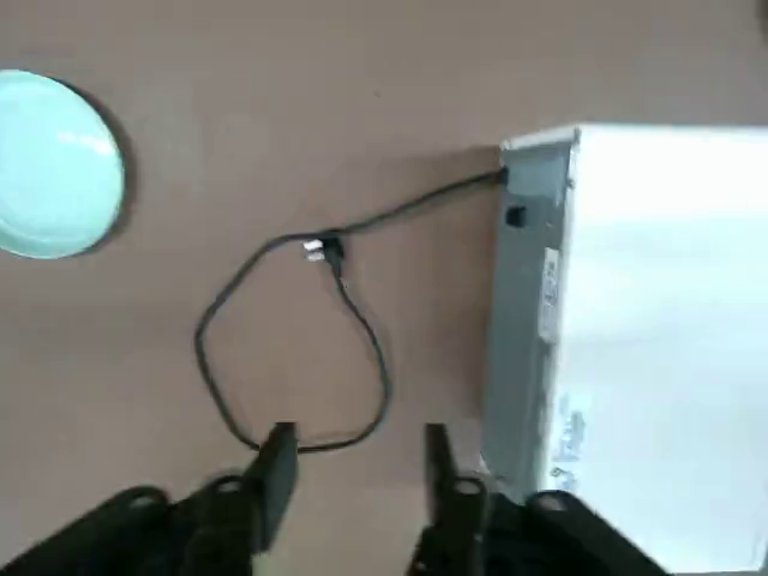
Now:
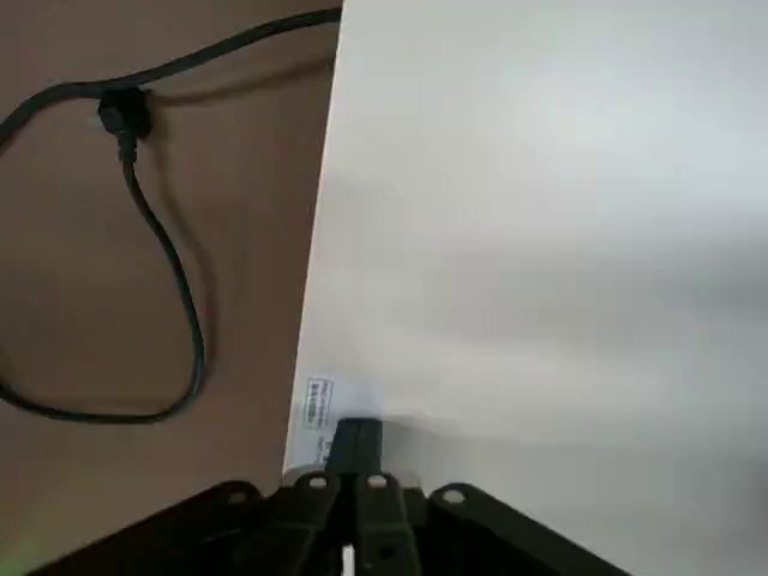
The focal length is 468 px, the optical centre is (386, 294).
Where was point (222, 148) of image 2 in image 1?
[393, 260]
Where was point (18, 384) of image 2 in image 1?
[253, 433]
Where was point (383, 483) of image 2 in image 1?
on the gripper
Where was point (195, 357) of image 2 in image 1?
[380, 397]
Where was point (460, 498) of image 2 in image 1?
on the gripper
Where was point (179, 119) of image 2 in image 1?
[364, 245]
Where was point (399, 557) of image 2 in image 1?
on the gripper
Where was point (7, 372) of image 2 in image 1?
[246, 426]
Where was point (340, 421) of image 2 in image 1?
on the gripper
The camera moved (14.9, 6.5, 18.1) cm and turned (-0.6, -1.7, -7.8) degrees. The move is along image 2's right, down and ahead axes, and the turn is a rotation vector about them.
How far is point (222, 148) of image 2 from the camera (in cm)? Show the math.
Same point in image 1: (393, 260)
Lens distortion: small
Corrected for the turn = (393, 260) rotated by (0.6, 1.7, 7.8) degrees = (412, 257)
Parallax in x = 412 - 222 = 190 px
Pixels from centre = 412 - 386 = 26 px
Depth = (focal length * move right - pixels from centre * move ahead) / parallax = (468 * 14.9 - 26 * 18.1) / 190 = (6973.2 - 470.6) / 190 = 6502.6 / 190 = 34.2 cm
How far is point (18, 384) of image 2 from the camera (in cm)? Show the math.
Same point in image 1: (253, 433)
Lens distortion: small
Corrected for the turn = (253, 433) rotated by (0.6, 1.7, 7.8) degrees = (251, 408)
Parallax in x = 251 - 18 = 233 px
Pixels from centre = 251 - 386 = -135 px
Depth = (focal length * move right - pixels from centre * move ahead) / parallax = (468 * 14.9 - (-135) * 18.1) / 233 = (6973.2 - (-2443.5)) / 233 = 9416.7 / 233 = 40.4 cm
